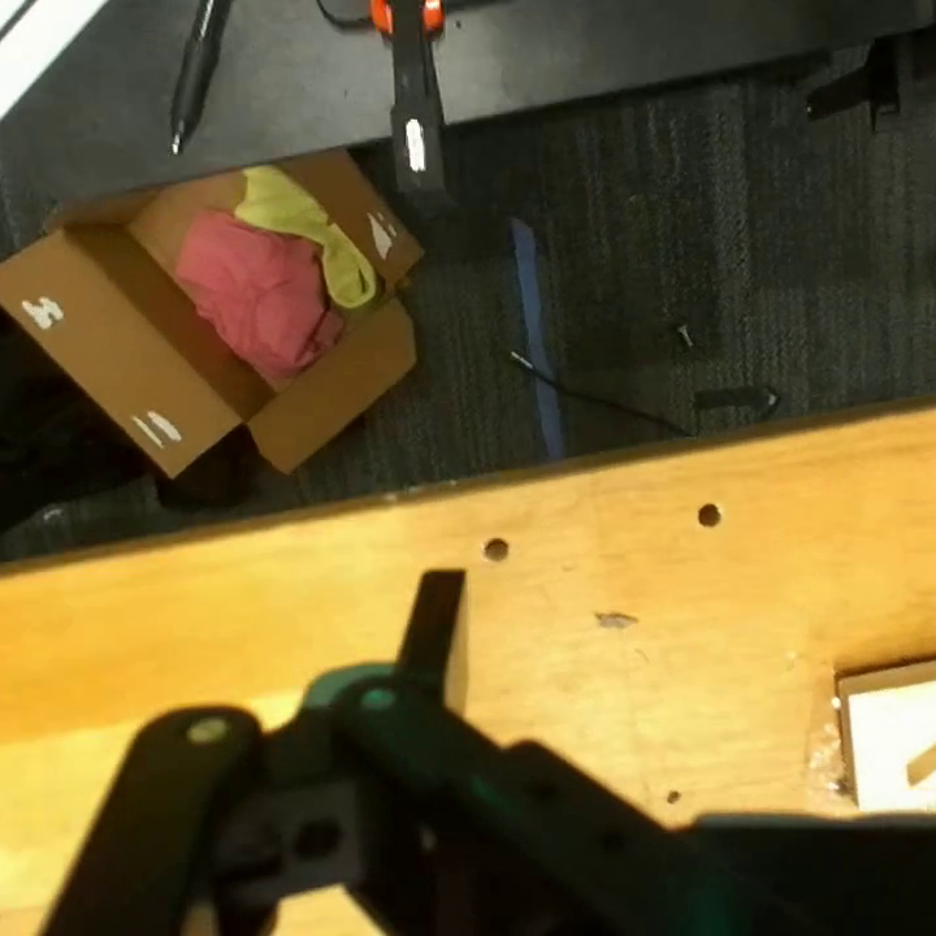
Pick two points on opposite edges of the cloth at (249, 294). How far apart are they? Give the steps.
Physical size ≈ 16.2 cm
Opposite edges: (214, 326), (308, 241)
Size in the image = √((308 − 214)² + (326 − 241)²) = 127 px
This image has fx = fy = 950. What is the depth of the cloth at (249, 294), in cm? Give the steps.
Depth = focal length × physical size ÷ size in the image = 950 × 16.2 ÷ 127 = 121.2 cm
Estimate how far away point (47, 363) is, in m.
1.130
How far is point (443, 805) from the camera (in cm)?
9.2
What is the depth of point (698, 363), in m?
1.281
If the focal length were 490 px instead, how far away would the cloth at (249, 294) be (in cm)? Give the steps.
Depth = focal length × physical size ÷ size in the image = 490 × 16.2 ÷ 127 = 62.5 cm
